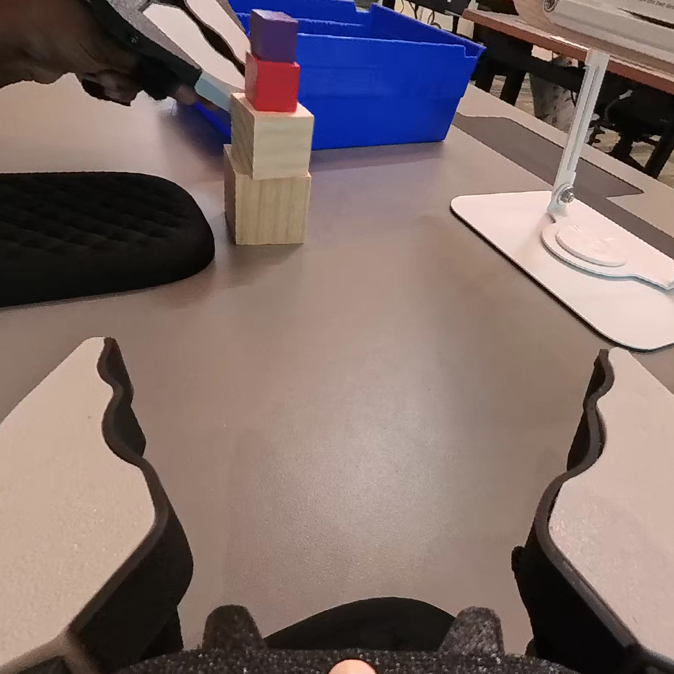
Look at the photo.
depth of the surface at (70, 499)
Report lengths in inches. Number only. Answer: 3.0
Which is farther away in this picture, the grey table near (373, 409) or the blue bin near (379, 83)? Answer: blue bin
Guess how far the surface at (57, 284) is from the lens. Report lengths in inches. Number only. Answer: 10.6
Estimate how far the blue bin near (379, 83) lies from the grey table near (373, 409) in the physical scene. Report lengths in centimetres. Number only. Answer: 37.8
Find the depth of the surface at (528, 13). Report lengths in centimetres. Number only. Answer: 38.9
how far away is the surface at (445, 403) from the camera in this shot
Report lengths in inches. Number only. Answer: 10.0
